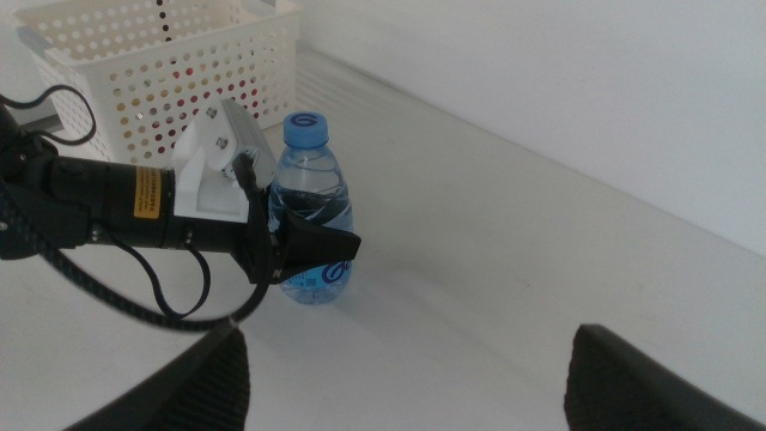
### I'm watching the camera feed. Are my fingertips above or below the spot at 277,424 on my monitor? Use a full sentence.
In the photo, the fingertips are above the spot at 277,424.

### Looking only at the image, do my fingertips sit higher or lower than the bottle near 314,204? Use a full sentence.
In the image, the fingertips appear lower than the bottle near 314,204.

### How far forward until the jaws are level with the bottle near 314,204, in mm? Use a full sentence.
Measured along the approach axis, the fingertips are short of the bottle near 314,204 by 273 millimeters.

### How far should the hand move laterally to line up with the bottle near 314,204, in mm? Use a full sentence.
Centering the tool tip on the bottle near 314,204 calls for a sideways translation of 58 millimeters left.

